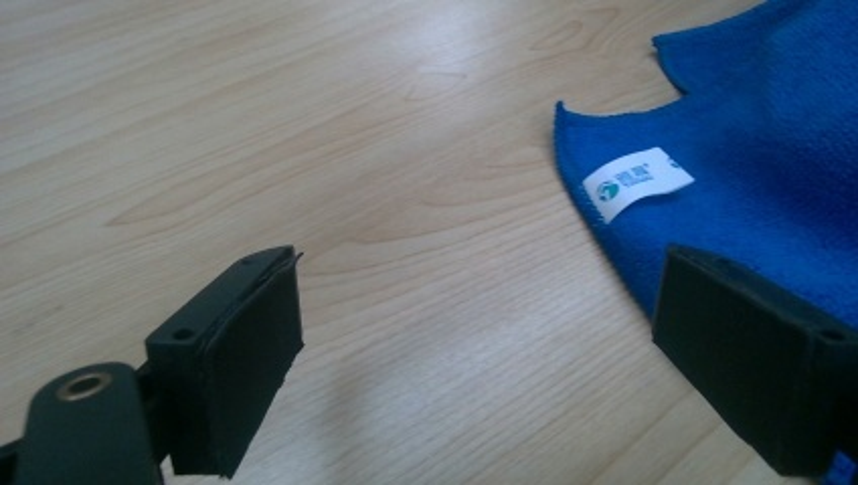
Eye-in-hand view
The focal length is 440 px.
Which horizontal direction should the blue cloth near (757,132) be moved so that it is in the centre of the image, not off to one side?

left

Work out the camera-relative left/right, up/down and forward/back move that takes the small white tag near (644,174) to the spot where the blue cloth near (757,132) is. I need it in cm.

right: 3.9 centimeters, up: 1.5 centimeters, back: 0.2 centimeters

